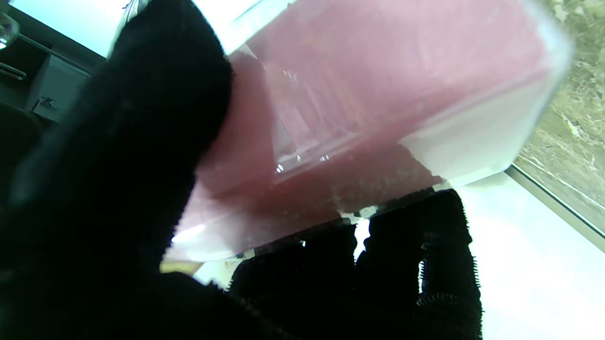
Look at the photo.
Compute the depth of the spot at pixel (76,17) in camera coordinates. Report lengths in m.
1.51 m.
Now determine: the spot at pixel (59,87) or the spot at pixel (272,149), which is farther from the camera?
The spot at pixel (59,87).
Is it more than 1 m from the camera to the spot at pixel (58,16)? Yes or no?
Yes.
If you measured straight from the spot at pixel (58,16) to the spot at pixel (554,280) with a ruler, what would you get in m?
2.45 m.
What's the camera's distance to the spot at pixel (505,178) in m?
0.49 m.
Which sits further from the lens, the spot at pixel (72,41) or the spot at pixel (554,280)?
The spot at pixel (72,41).
